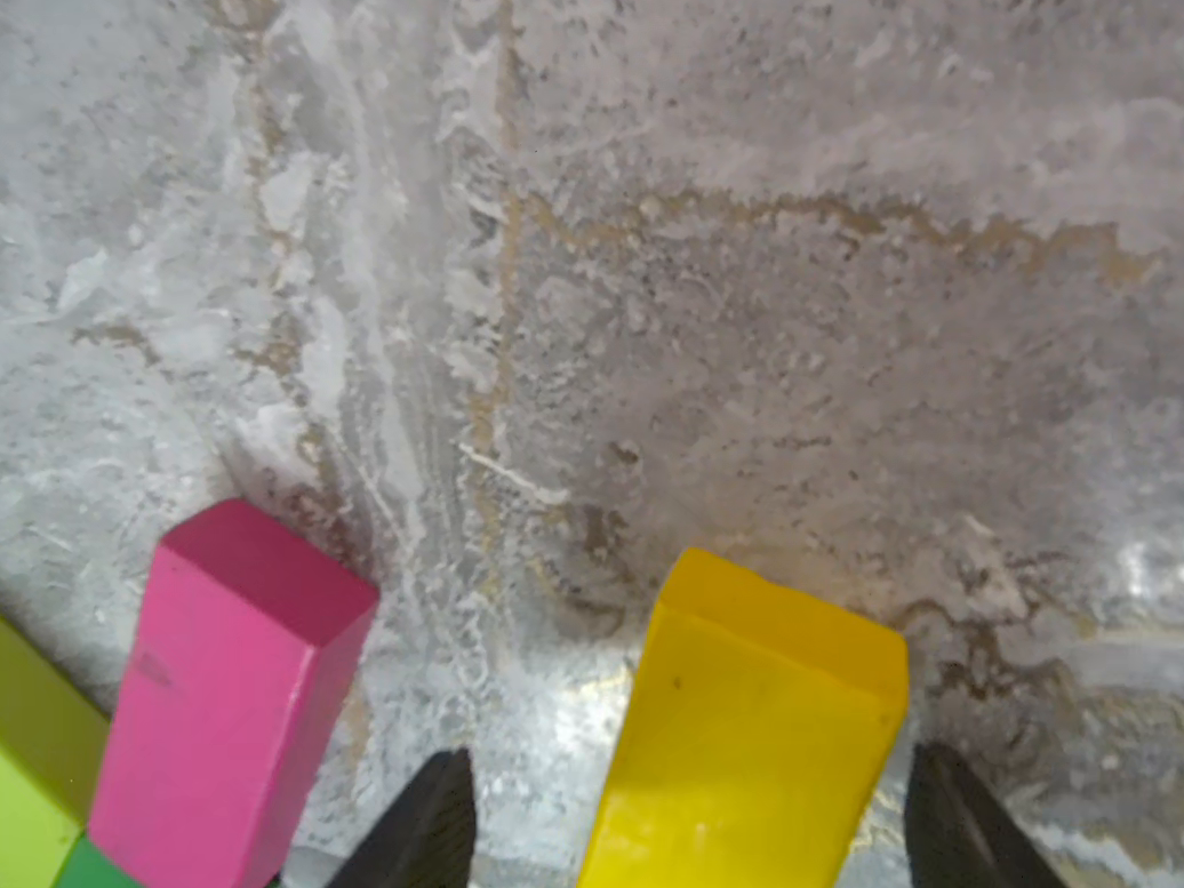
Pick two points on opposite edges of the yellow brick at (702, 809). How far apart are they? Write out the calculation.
Actual span: about 3.0 cm
Edge pixels: (608, 772), (842, 865)
Span in the image = sqrt((842 - 608)^2 + (865 - 772)^2) = 252 px
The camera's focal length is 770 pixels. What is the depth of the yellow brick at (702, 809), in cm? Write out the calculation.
Distance from the camera = focal length * actual span / span in the image = 770 * 3.0 / 252 = 9.2 cm
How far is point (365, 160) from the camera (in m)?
0.104
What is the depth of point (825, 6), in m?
0.086
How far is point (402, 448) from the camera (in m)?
0.113
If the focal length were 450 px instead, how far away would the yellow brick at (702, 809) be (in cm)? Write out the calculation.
Distance from the camera = focal length * actual span / span in the image = 450 * 3.0 / 252 = 5.4 cm
